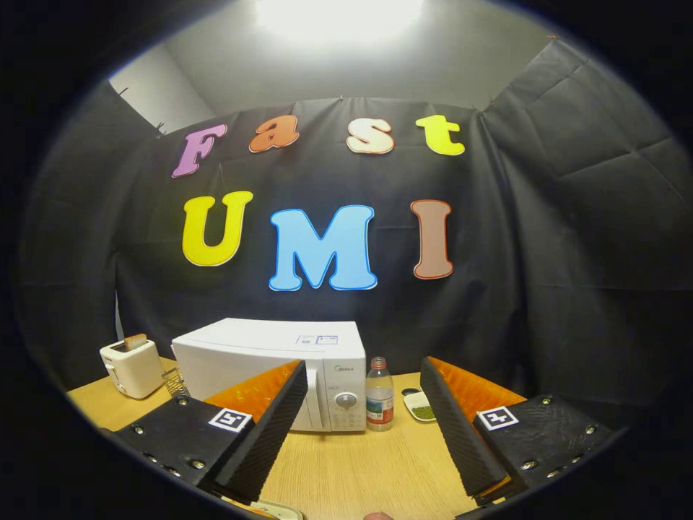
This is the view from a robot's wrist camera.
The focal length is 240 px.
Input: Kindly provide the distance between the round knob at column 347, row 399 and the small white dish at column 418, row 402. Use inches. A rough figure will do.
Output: About 10 inches.
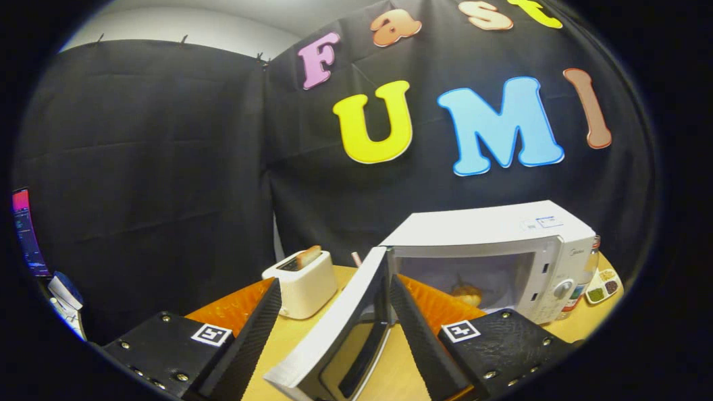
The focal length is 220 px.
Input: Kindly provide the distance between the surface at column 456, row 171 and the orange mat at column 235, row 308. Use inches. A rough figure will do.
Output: About 26 inches.
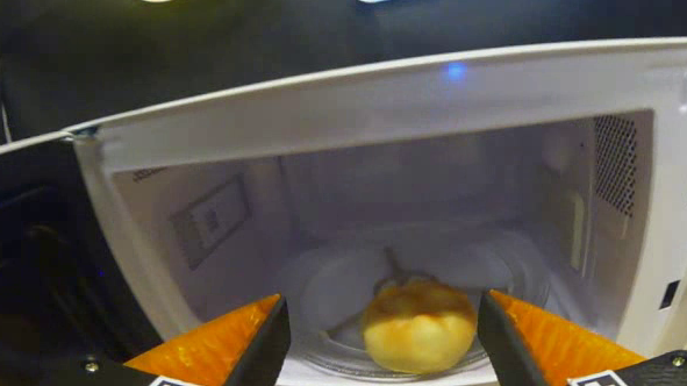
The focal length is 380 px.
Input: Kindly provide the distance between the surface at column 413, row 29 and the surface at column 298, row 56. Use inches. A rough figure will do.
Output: About 6 inches.
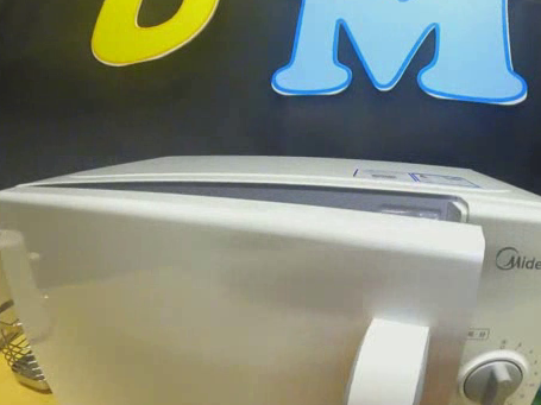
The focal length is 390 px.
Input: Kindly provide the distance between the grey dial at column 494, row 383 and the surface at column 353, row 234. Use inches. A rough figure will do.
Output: About 6 inches.
